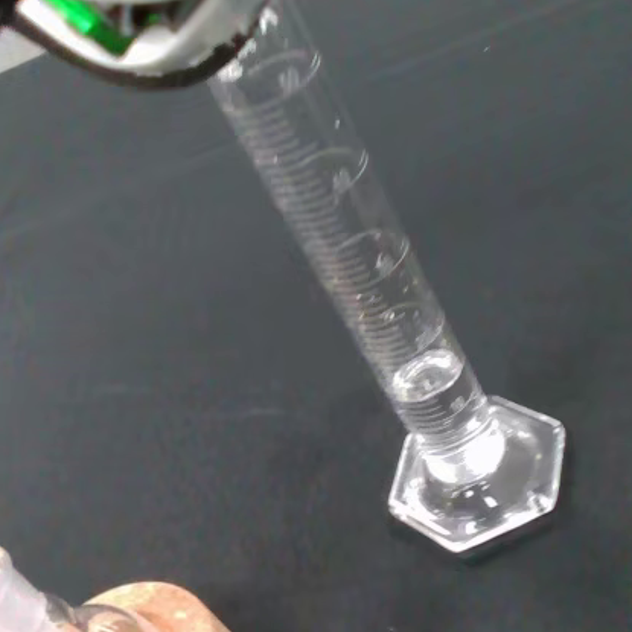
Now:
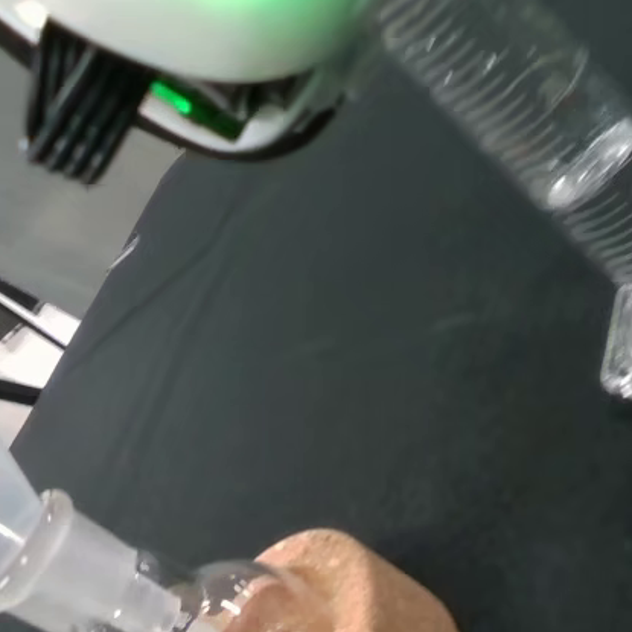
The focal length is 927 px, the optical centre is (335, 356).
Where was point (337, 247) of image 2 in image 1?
[148, 294]
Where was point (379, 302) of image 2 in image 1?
[193, 367]
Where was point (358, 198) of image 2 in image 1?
[172, 252]
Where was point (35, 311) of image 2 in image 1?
out of view
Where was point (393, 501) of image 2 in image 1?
[203, 556]
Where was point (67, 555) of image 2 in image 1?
[6, 601]
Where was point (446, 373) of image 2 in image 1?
[257, 456]
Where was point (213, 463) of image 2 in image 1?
[7, 474]
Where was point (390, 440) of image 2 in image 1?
[202, 501]
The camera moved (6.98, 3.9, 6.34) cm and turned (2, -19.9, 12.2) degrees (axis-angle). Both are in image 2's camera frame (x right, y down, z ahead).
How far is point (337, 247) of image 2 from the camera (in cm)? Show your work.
Same point in image 1: (148, 294)
Lens distortion: small
Corrected for the turn = (148, 294) rotated by (-2, 19.9, -12.2) degrees = (466, 333)
Disparity in x = 466 - 337 = 129 px
Pixels from centre = 466 - 335 = 131 px
Depth = (focal length · move right - pixels from centre · move ahead) / disparity = (927 · 6.98 - 131 · 6.34) / 129 = (6470.46 - 830.54) / 129 = 5639.92 / 129 = 43.7 cm
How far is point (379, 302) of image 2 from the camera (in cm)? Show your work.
Same point in image 1: (193, 367)
Lens distortion: small
Corrected for the turn = (193, 367) rotated by (-2, 19.9, -12.2) degrees = (525, 395)
Disparity in x = 525 - 379 = 146 px
Pixels from centre = 525 - 335 = 190 px
Depth = (focal length · move right - pixels from centre · move ahead) / disparity = (927 · 6.98 - 190 · 6.34) / 146 = (6470.46 - 1204.6) / 146 = 5265.86 / 146 = 36.1 cm
